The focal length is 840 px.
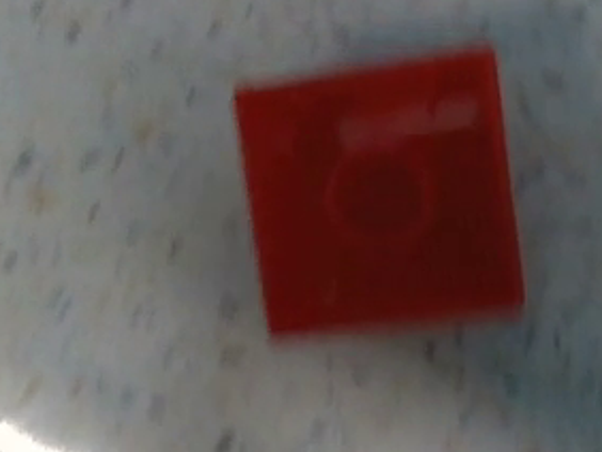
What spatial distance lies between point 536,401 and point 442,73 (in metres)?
0.051

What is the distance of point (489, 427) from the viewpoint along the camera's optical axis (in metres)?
0.123

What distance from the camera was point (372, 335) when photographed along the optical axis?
12.5cm

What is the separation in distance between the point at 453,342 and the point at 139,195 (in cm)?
5.3

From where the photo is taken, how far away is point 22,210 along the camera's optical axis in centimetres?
13.4

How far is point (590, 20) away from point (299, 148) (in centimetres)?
4.7

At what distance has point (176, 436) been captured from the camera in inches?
5.15

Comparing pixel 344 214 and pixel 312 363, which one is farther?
pixel 312 363

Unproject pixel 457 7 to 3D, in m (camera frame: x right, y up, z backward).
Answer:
(0.023, 0.031, -0.122)

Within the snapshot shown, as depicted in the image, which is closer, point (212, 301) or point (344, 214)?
point (344, 214)

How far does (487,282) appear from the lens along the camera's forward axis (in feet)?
0.338

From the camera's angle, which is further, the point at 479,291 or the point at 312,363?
the point at 312,363

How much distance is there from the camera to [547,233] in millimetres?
121

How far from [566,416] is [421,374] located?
0.023 metres

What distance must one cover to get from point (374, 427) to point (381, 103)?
1.97 inches

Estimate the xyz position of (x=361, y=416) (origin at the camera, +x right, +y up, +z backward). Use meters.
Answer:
(0.009, -0.029, -0.126)

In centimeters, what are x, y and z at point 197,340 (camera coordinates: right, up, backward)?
(-1.6, -1.8, -13.0)

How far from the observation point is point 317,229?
10.7 centimetres

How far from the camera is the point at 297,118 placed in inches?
4.22

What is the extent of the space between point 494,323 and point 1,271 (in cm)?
7.8

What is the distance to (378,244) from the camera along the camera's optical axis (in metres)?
0.106
